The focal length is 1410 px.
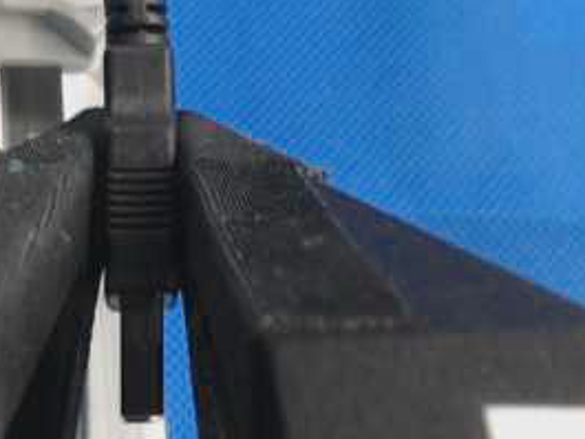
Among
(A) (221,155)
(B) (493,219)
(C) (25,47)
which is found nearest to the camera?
(A) (221,155)

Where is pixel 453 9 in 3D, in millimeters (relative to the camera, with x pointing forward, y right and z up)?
(243, 27, 36)

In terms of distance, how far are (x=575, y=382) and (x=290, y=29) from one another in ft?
0.536

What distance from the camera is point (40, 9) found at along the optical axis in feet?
0.604

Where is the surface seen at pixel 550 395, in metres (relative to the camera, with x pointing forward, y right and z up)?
(0.074, 0.013, -0.009)

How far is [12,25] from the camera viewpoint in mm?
184

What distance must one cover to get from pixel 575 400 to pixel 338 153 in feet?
0.503

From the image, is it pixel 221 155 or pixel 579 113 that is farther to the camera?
pixel 579 113

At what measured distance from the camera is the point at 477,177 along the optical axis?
9.07 inches

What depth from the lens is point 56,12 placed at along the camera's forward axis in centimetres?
18.4

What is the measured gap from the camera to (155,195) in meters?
0.141

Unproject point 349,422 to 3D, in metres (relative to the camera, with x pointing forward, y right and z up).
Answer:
(0.072, 0.003, -0.010)

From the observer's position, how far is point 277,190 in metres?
0.116

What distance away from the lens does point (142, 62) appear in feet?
0.494

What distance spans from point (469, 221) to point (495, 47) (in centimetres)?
3.4

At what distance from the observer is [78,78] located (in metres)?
0.187

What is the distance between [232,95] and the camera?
0.225 m

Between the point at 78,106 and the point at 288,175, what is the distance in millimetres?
71

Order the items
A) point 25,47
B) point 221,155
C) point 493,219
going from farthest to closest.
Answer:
1. point 493,219
2. point 25,47
3. point 221,155

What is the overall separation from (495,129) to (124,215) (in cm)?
10.8

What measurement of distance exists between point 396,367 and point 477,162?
0.159 meters

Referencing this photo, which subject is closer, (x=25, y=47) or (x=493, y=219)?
(x=25, y=47)
